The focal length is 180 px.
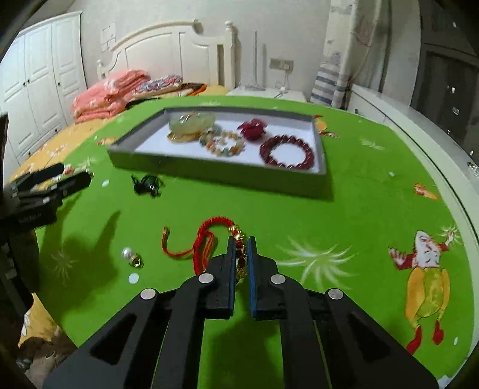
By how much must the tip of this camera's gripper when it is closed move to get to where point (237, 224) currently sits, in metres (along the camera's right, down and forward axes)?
(-0.004, -0.013, 0.034)

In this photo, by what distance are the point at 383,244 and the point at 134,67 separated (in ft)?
6.57

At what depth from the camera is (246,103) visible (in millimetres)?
409

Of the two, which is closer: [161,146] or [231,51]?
[161,146]

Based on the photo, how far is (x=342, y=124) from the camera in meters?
0.34

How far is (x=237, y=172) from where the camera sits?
0.18 m

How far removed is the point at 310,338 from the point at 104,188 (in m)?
0.27

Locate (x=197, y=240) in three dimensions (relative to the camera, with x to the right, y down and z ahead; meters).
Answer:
(-0.036, 0.036, 0.148)

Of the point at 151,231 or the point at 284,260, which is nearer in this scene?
the point at 284,260

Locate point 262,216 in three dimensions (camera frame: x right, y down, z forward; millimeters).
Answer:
(20, 17, 169)

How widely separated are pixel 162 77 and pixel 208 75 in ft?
1.19

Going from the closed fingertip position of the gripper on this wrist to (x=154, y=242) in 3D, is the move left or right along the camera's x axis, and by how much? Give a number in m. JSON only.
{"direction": "left", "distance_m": 0.077}

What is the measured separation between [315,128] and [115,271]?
0.991ft

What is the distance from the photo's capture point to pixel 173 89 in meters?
1.00

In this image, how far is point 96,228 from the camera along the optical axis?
6.17 inches

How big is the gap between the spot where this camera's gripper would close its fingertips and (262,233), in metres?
0.03

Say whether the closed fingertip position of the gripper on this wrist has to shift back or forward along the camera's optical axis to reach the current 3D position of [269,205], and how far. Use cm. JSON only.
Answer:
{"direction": "forward", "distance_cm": 4.8}

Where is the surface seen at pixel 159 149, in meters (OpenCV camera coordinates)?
(-0.124, -0.073, 0.256)

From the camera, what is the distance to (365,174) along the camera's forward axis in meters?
0.21

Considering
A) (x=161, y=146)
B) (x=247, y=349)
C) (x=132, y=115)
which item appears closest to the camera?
(x=247, y=349)

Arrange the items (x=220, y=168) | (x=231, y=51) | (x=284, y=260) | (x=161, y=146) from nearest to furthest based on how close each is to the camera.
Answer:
(x=284, y=260) → (x=220, y=168) → (x=161, y=146) → (x=231, y=51)

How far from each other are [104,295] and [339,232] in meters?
0.22

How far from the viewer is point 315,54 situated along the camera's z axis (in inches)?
37.24

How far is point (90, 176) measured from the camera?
14.5 centimetres

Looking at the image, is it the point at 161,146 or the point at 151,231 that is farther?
the point at 161,146

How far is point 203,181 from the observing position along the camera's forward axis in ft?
0.67

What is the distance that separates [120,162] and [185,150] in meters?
0.10
